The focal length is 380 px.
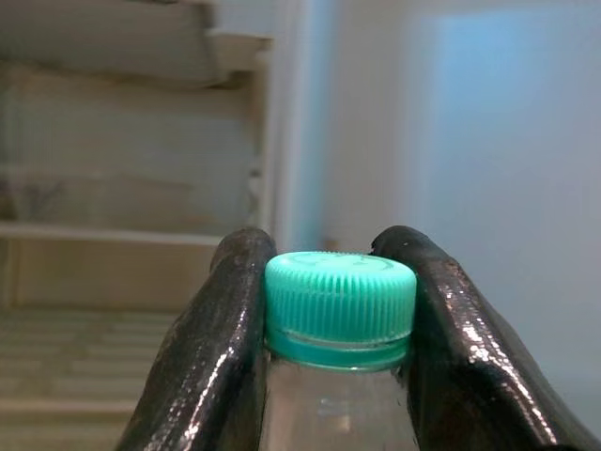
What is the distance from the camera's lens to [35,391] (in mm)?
359

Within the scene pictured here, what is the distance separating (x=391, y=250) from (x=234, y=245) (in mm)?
35

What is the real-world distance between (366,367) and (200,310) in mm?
30

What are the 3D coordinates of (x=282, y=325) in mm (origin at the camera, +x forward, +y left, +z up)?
(68, 3, -18)

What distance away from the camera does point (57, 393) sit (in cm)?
35.9

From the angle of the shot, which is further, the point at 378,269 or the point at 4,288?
the point at 4,288

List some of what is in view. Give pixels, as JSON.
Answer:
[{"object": "clear bottle", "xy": [338, 413]}]

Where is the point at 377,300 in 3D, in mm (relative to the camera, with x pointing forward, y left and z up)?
(64, -13, -13)

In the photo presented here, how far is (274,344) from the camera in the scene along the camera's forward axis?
0.069m

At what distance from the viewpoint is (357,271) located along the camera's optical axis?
0.217 ft

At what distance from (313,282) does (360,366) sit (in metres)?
0.017

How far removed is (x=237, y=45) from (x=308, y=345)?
410 mm

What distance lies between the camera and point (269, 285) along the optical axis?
0.071 meters

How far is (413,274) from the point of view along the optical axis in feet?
0.233

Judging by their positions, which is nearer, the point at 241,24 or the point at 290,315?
the point at 290,315

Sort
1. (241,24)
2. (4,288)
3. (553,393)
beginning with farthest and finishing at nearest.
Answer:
(4,288), (241,24), (553,393)

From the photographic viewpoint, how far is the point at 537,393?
0.055 m

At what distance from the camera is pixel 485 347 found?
0.192 ft
